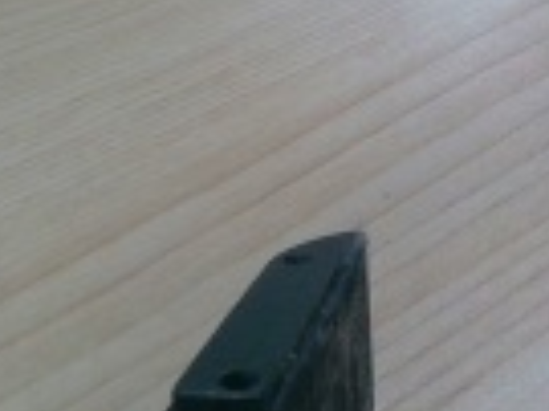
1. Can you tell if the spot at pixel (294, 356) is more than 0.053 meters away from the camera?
yes
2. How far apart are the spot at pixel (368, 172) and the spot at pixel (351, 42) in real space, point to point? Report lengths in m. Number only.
0.043
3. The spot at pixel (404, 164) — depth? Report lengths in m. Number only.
0.196
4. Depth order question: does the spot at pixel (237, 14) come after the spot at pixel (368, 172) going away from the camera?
yes
